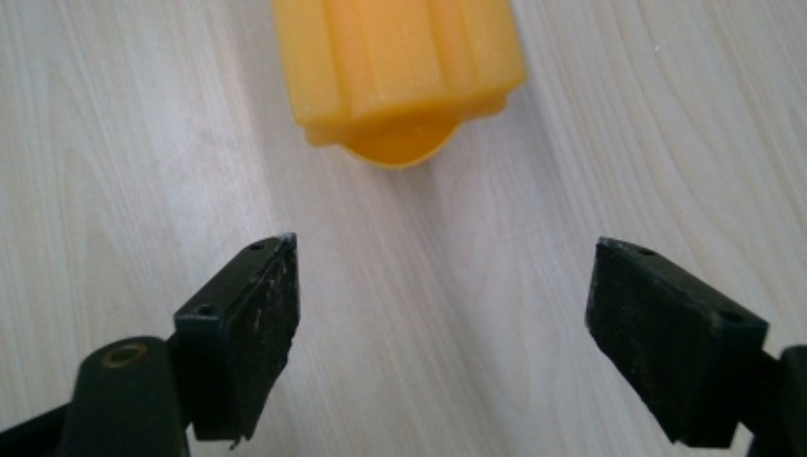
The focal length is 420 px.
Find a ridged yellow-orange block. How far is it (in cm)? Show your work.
Position in the image: (402, 67)
Endpoints: (288, 83), (518, 83)
Size in pixels = 518 - 288 = 230 px
True size ≈ 6.9 cm
Depth = focal length × true size / size in pixels = 420 × 6.9 / 230 = 12.6 cm
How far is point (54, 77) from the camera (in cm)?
20.6
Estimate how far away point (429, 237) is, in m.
0.20
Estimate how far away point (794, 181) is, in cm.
21.2
